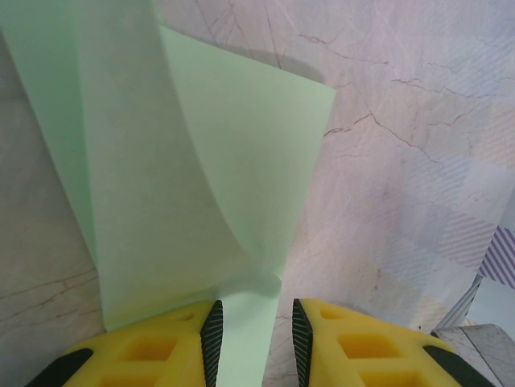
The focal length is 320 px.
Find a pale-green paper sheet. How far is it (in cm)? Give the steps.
Pixel: (183, 141)
Edges: (102, 306), (172, 31)
Size in pixels = √((172 − 102)² + (306 − 31)²) = 284 px
Physical size ≈ 5.8 cm
Distance from the camera = focal length × physical size ÷ size in pixels = 320 × 5.8 ÷ 284 = 6.5 cm
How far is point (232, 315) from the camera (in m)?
0.101
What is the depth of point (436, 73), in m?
0.137
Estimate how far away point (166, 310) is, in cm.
8.0
